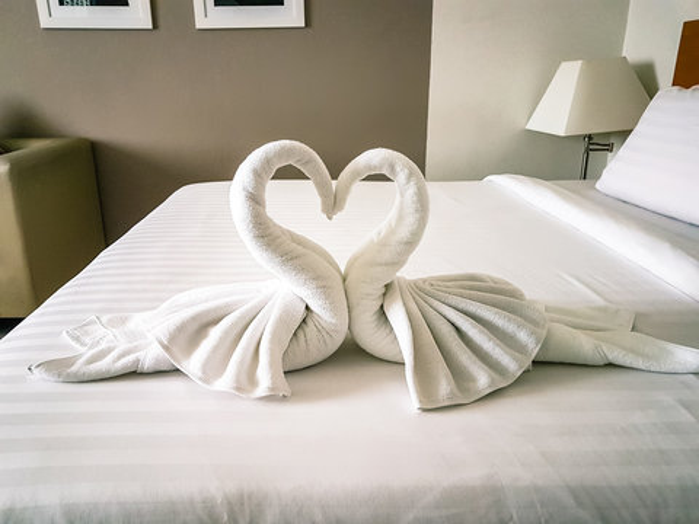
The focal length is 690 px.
Of the two, the lamp stand and the white towel at (232, 313), the one nearest the camera is the white towel.
From the viewpoint of this photo, the table lamp is 1.98 meters away.
Relative to the camera, the spot at pixel (388, 288) sits at a depth of 1.05 meters.
The spot at pixel (456, 302) has a depth from the camera of 1.04 meters.
The Euclidean distance from the lamp stand at (591, 149) to the spot at pixel (171, 115) measures 1.34 meters.
The distance between the lens and the spot at pixel (293, 93) is 2.22 meters.
Along the camera's viewing axis, the spot at pixel (171, 115) is 2.23 meters out.
